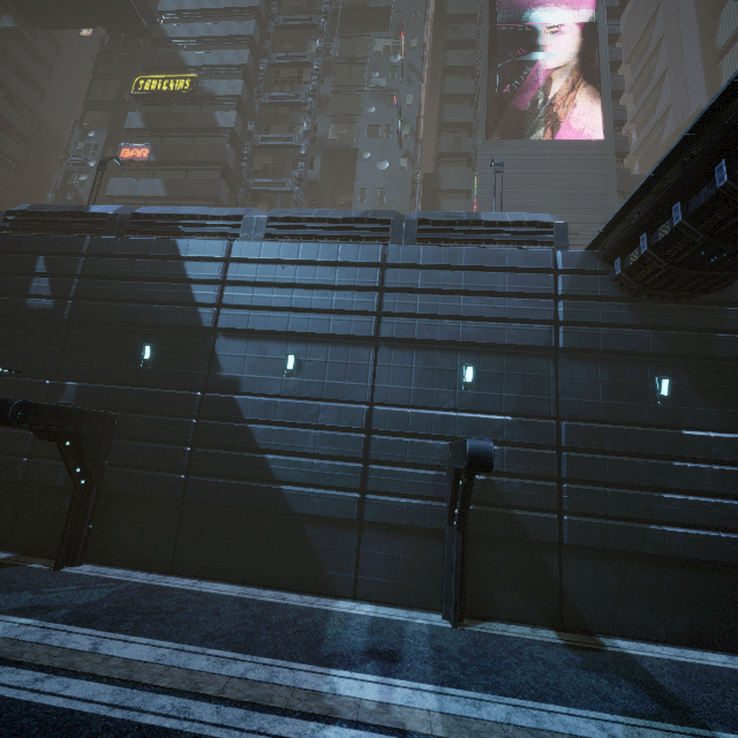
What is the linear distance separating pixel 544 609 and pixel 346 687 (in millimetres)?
6630

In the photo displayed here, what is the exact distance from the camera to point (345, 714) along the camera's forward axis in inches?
249

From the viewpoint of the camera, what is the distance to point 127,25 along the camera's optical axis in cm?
3183

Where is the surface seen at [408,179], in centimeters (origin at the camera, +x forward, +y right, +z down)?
(2870, 309, -1476)

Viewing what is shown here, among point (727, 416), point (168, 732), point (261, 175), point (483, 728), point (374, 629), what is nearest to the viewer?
point (168, 732)

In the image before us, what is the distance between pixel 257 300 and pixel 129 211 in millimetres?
8338

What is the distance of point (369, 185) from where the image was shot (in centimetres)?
2892

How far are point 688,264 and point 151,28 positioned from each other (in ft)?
143

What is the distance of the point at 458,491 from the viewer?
1038 centimetres

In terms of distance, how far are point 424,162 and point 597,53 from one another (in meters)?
25.9

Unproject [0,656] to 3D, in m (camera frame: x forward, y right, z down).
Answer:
(7.01, -7.00, 5.47)

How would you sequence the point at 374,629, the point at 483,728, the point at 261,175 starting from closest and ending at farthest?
the point at 483,728, the point at 374,629, the point at 261,175

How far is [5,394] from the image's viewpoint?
539 inches

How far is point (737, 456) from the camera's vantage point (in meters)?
10.9

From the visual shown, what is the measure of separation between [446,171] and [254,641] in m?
32.6

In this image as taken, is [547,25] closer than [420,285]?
No

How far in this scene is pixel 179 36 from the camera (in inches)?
1198

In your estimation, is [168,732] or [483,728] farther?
[483,728]

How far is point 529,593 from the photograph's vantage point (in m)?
10.8

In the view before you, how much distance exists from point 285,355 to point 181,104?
1119 inches

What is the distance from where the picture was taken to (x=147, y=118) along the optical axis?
94.3 feet

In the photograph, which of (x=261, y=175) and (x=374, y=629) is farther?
(x=261, y=175)

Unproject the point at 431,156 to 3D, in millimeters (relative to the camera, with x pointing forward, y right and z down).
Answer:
(49938, 8505, -28792)
